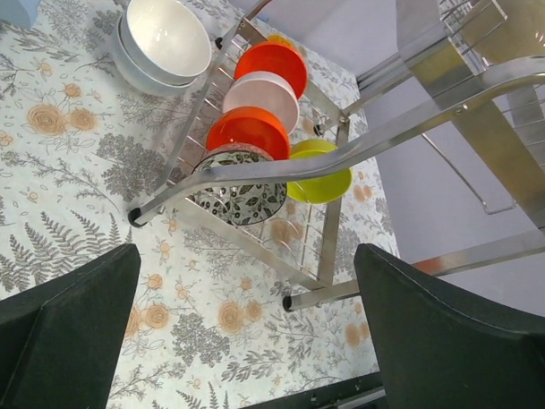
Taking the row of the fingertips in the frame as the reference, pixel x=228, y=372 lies below it.
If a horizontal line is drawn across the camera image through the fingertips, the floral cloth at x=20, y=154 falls above it.
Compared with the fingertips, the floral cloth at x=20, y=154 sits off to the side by 0.24 m to the left.
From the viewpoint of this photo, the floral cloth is 0.40 m away.
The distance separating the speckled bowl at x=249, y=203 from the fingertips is 0.36 m.
